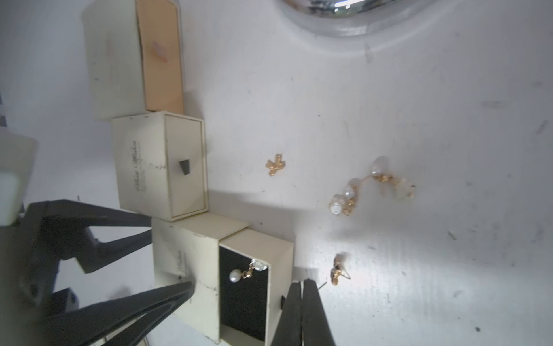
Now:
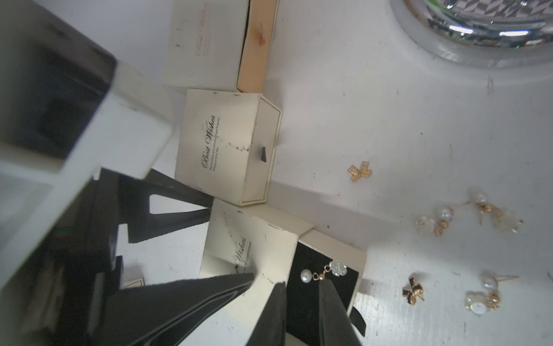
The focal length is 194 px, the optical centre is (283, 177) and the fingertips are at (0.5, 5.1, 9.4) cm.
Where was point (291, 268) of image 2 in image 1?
[219, 271]
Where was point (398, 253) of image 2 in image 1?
[322, 238]
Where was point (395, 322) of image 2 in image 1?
[330, 304]
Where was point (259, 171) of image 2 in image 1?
[188, 183]
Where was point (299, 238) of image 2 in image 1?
[219, 242]
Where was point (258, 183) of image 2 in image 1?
[191, 195]
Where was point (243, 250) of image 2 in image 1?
[181, 261]
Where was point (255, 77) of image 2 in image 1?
[169, 93]
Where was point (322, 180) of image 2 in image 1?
[248, 180]
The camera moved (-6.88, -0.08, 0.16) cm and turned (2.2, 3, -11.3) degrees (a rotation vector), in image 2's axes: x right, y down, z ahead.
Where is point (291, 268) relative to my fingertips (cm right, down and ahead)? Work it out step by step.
Same point in image 1: (219, 271)
Lens distortion: small
Without the rotation = (219, 271) rotated by (-2.2, -3, 11.3) degrees = (187, 266)
Parallax in x = 187 − 291 = -104 px
Pixels from centre = 187 − 283 = -96 px
Depth = (focal length × move right − pixels from centre × move ahead) ÷ parallax = (194 × (-6.88) − (-96) × 0.16) ÷ (-104) = (-1334.72 − (-15.36)) ÷ (-104) = -1319.36 ÷ (-104) = 12.7 cm
Right of the camera ≈ 0.5 cm
Down from the camera ≈ 5.5 cm
Offset = (right, down, depth) − fingertips = (0.5, 5.5, 12.7) − (0.5, 5.1, 9.4) = (0.0, 0.4, 3.3) cm
Is that point where the fingertips would close? no
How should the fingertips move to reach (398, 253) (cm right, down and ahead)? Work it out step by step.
Same point in image 1: (322, 238)
Lens distortion: small
Without the rotation = (322, 238) rotated by (-2.2, -3, 11.3) degrees = (299, 251)
Parallax in x = 299 − 398 = -99 px
Pixels from centre = 299 − 283 = 16 px
Depth = (focal length × move right − pixels from centre × move ahead) ÷ parallax = (194 × (-6.88) − 16 × 0.16) ÷ (-99) = (-1334.72 − 2.56) ÷ (-99) = -1337.28 ÷ (-99) = 13.5 cm
Right of the camera ≈ 8.1 cm
Down from the camera ≈ 4.9 cm
Offset = (right, down, depth) − fingertips = (8.1, 4.9, 13.5) − (0.5, 5.1, 9.4) = (7.6, -0.2, 4.1) cm
Is that point where the fingertips would close? no
